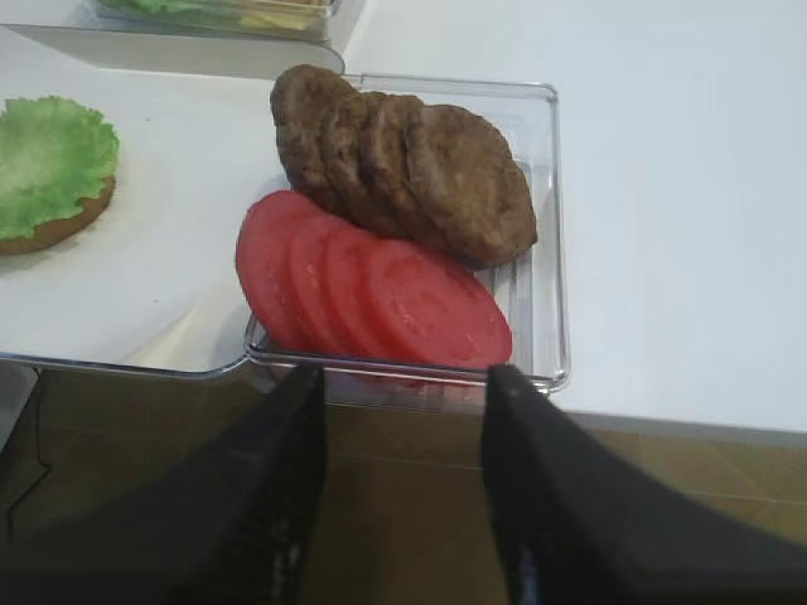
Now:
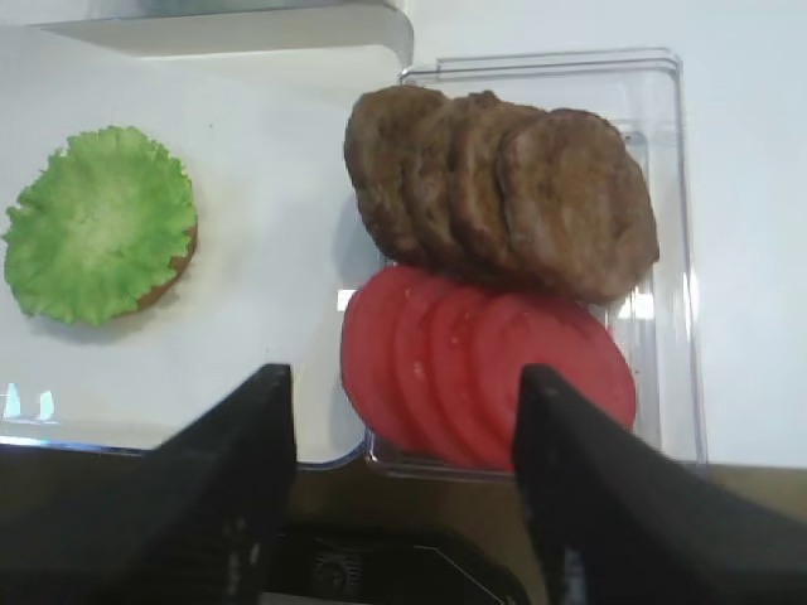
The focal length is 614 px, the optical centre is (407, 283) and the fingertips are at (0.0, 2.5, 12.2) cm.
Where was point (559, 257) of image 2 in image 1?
[450, 198]
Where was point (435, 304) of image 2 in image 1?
[334, 231]
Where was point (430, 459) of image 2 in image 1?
[314, 349]
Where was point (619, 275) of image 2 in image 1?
[502, 236]
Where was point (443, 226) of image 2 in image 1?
[351, 168]
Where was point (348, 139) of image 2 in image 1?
[277, 87]
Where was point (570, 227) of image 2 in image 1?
[462, 186]
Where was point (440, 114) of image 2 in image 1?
[360, 95]
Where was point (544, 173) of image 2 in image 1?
[442, 139]
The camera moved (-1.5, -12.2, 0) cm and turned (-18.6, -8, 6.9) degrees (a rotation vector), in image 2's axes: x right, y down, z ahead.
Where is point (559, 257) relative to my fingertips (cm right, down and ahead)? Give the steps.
In image 1: (450, 198)
Lens distortion: small
Corrected for the turn = (450, 198) rotated by (18.6, 8, -6.9) degrees = (523, -38)
Disparity in y = -38 - 257 = -295 px
Pixels from centre = -38 - 283 = -321 px
Depth = (focal length * move down - pixels from centre * move ahead) / disparity = (614 * (-12.2) - (-321) * 0) / (-295) = (-7490.8 - 0) / (-295) = -7490.8 / (-295) = 25.4 cm
Right of the camera = (x - centre x) * depth / focal length = (559 - 407) * 25.4 / 614 = 6.3 cm
Down from the camera = (y - centre y) * depth / focal length = (257 - 283) * 25.4 / 614 = -1.1 cm
Offset = (right, down, depth) - fingertips = (6.3, -1.1, 25.4) - (0.0, 2.5, 12.2) = (6.3, -3.6, 13.2) cm
Between the fingers? no
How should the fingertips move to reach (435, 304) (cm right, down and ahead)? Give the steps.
In image 1: (334, 231)
Lens distortion: small
Corrected for the turn = (334, 231) rotated by (18.6, 8, -6.9) degrees = (399, 23)
Disparity in y = 23 - 304 = -281 px
Pixels from centre = 23 - 283 = -260 px
Depth = (focal length * move down - pixels from centre * move ahead) / disparity = (614 * (-12.2) - (-260) * 0) / (-281) = (-7490.8 - 0) / (-281) = -7490.8 / (-281) = 26.7 cm
Right of the camera = (x - centre x) * depth / focal length = (435 - 407) * 26.7 / 614 = 1.2 cm
Down from the camera = (y - centre y) * depth / focal length = (304 - 283) * 26.7 / 614 = 0.9 cm
Offset = (right, down, depth) - fingertips = (1.2, 0.9, 26.7) - (0.0, 2.5, 12.2) = (1.2, -1.6, 14.5) cm
Between the fingers? no
